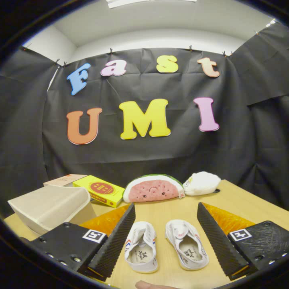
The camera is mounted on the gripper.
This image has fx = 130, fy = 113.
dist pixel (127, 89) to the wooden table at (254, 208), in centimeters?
117.6
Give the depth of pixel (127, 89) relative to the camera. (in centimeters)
95.9
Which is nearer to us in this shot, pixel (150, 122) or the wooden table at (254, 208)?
wooden table at (254, 208)
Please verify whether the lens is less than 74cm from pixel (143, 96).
no
